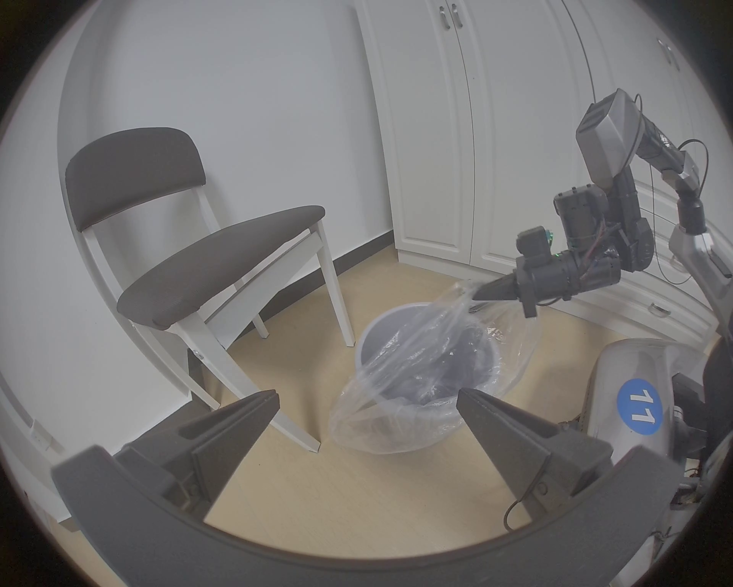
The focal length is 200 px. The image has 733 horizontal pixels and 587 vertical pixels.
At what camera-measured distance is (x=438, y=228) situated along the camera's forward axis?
0.79 metres

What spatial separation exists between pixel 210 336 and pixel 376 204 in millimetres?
1136

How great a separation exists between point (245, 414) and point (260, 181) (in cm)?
83.5

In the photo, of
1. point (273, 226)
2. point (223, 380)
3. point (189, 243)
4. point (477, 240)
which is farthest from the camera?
point (477, 240)

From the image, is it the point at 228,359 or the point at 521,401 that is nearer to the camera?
the point at 228,359

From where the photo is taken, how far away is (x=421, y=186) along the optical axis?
739 mm

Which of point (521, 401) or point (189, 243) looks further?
point (189, 243)

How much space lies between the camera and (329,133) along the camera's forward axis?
0.77 m

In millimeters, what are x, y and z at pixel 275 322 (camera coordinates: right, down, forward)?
(-390, 126, 807)

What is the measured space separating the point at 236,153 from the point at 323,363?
803 mm

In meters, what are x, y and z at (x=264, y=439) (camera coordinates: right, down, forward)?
(-0.259, 0.374, 0.400)

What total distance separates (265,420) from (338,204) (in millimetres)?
1004

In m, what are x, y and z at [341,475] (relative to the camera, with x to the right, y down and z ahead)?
(-0.052, 0.386, 0.325)

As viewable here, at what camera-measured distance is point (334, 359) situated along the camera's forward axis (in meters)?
0.60

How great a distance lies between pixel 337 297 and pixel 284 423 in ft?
1.09

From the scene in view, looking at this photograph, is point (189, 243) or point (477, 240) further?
point (477, 240)

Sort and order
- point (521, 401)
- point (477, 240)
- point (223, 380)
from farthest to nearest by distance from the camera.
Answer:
point (477, 240)
point (521, 401)
point (223, 380)

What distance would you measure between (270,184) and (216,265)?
672 millimetres

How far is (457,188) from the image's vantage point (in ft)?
2.11

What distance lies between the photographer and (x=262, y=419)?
0.241 feet

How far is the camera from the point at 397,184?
0.81 metres

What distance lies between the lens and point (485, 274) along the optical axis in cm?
75.1

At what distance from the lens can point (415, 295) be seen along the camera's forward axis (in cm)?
81.3
